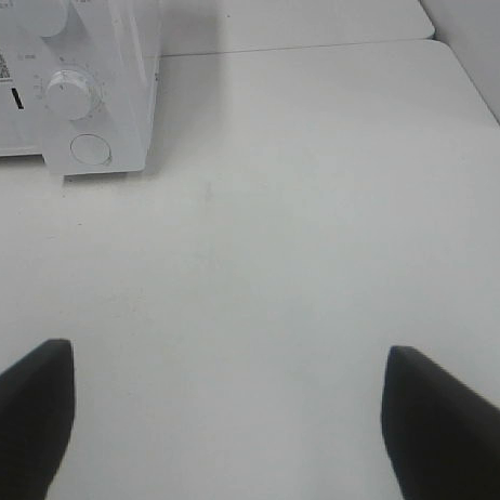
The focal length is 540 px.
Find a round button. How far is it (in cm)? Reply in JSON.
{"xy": [89, 148], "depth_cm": 49.6}
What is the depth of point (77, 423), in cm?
37.7
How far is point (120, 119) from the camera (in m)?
0.47
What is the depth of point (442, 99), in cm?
59.2
